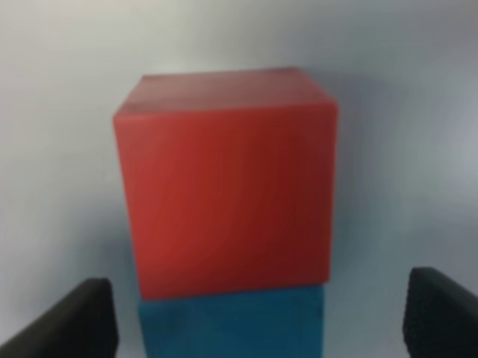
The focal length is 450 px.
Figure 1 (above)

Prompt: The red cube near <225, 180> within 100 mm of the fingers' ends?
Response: Yep

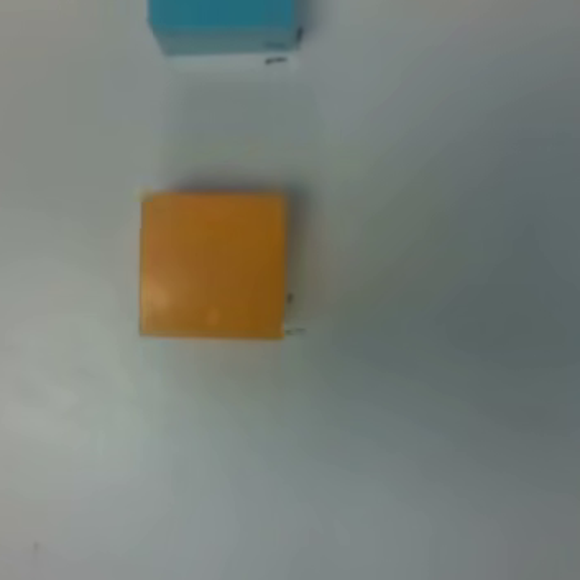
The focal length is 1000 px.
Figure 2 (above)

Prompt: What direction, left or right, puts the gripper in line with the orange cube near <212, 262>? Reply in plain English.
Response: Left, as far as I can tell.

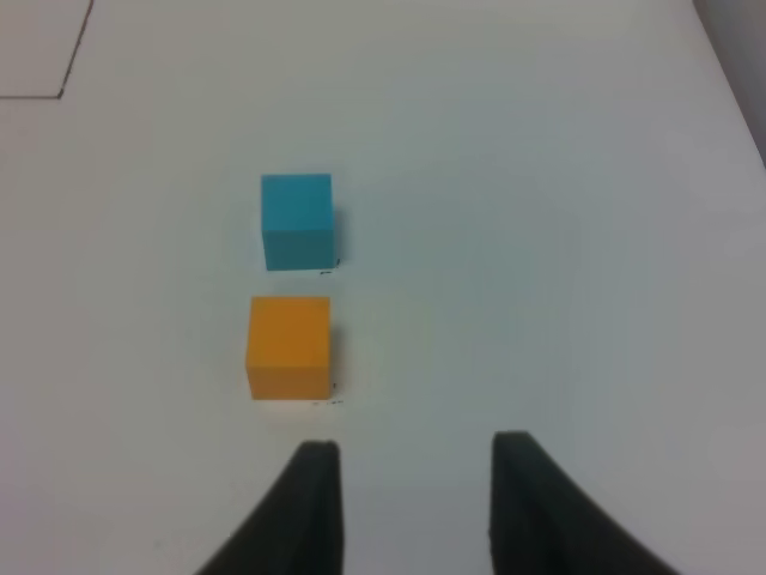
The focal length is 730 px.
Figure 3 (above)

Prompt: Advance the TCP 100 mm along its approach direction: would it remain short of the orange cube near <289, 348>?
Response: Yep

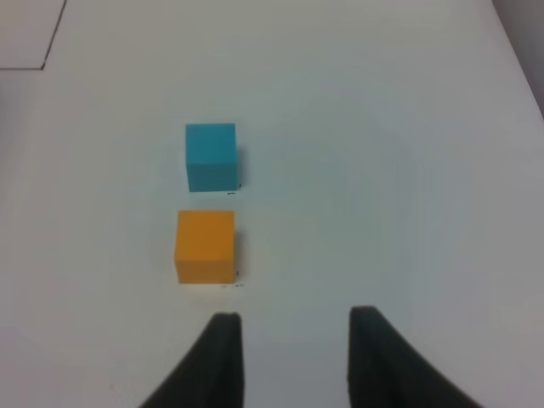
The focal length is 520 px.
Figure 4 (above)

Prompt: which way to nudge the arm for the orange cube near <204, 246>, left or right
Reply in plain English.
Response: For the orange cube near <204, 246>, it's left.

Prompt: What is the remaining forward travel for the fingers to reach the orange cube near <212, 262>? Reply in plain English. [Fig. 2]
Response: That'd be 167 mm.

